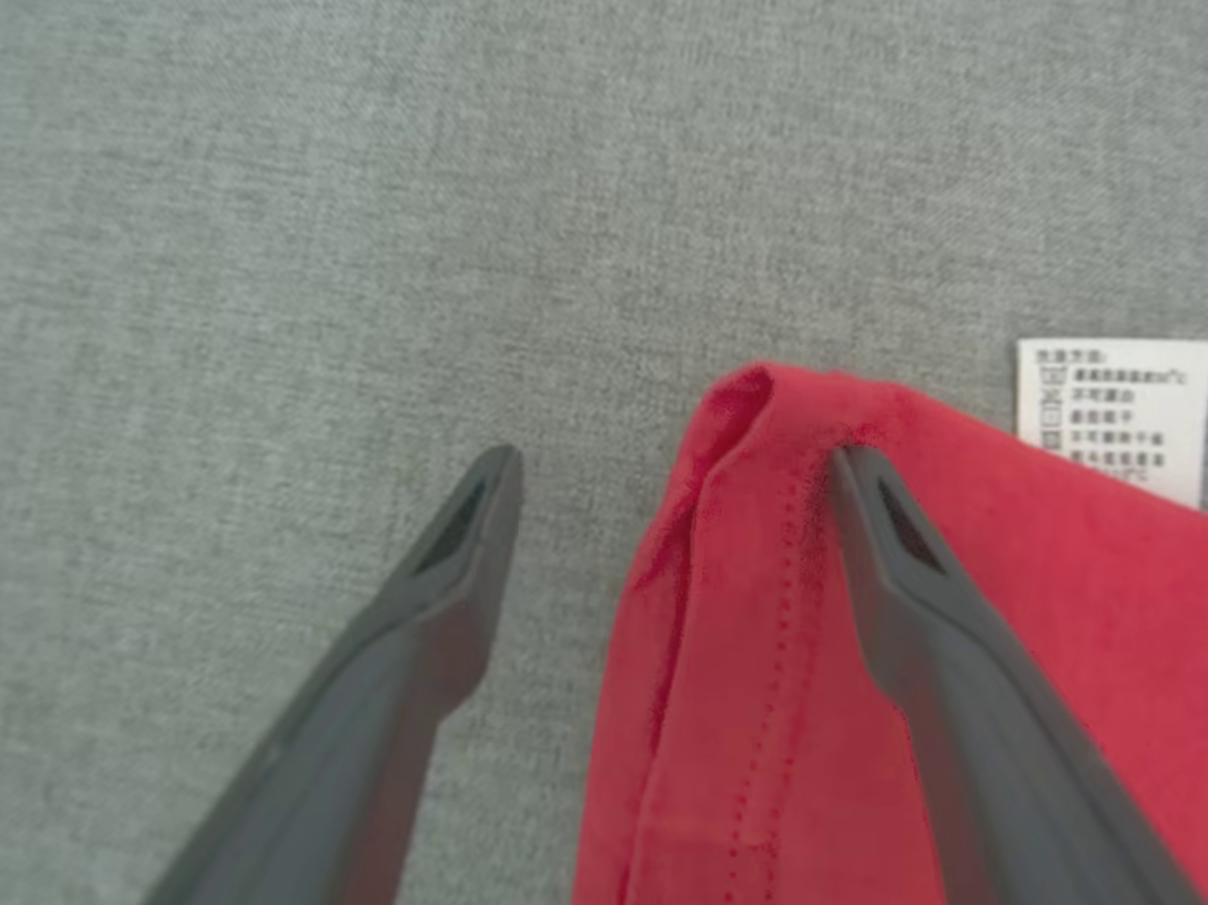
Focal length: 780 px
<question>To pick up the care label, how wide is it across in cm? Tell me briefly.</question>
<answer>Width-wise, the care label comes in at 1.8 cm.</answer>
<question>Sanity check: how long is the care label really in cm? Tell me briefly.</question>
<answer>At full length, the care label measures close to 2.6 cm.</answer>
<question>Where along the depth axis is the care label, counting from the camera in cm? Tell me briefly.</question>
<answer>The care label appears at a camera distance of 10.2 cm.</answer>
